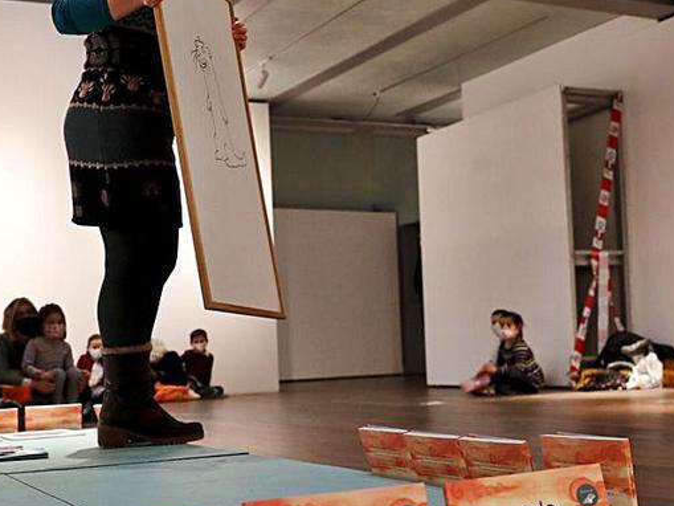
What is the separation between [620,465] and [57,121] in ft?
27.2

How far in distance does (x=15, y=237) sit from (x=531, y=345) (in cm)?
404

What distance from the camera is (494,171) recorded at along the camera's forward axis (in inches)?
371

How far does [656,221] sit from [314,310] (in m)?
5.44

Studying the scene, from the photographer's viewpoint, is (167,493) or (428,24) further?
(428,24)

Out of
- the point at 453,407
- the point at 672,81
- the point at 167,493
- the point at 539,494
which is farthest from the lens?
the point at 672,81

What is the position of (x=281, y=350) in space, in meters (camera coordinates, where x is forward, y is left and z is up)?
(12.83, 0.61, -1.10)

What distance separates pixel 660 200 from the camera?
8288 millimetres

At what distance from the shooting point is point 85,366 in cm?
856

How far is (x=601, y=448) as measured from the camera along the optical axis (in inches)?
49.7

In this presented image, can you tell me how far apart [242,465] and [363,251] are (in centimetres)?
1133

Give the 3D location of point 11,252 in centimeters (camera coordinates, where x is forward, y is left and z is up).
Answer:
(875, 242, 0)

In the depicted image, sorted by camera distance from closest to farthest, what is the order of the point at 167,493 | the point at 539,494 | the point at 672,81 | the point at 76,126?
the point at 539,494
the point at 167,493
the point at 76,126
the point at 672,81

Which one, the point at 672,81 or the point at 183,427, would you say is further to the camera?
the point at 672,81

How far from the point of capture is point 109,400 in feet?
8.00

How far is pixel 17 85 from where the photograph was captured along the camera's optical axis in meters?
8.99

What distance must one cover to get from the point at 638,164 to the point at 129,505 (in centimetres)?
756

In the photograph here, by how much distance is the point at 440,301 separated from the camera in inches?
409

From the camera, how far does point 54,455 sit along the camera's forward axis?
234 cm

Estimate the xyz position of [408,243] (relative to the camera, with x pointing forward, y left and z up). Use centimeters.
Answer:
(1344, -85, 12)

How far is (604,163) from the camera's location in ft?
29.0

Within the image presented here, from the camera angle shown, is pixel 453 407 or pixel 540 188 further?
pixel 540 188

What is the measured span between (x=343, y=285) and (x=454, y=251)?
3116 mm
